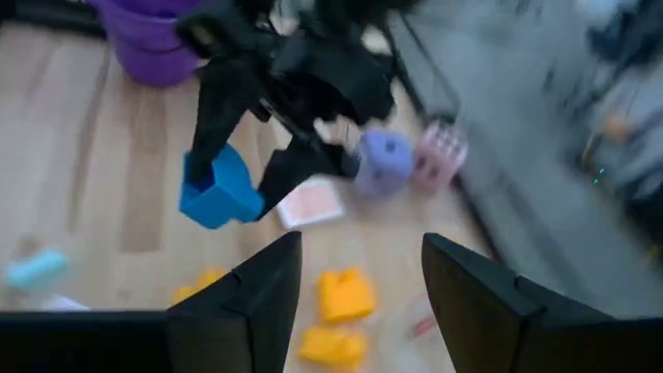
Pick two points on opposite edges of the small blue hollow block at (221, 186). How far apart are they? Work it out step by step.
Physical size ≈ 5.0 cm
Edge pixels: (181, 194), (251, 181)
Size in the image = sqrt((251 - 181)^2 + (194 - 181)^2) = 71 px
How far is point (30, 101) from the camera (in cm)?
45.7
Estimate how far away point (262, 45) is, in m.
0.24
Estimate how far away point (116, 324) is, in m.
0.04
